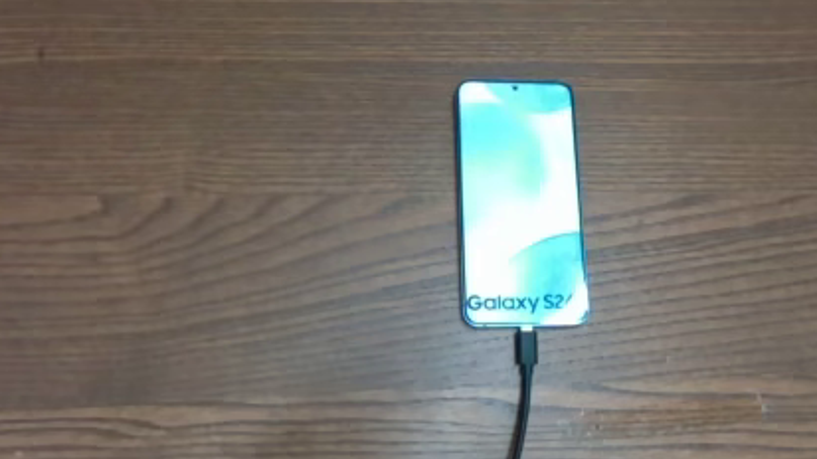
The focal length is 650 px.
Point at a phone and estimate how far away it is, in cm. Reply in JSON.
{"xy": [523, 260], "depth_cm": 38.8}
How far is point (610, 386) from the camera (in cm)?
38.7
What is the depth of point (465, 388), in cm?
37.7
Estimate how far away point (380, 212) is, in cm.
39.1
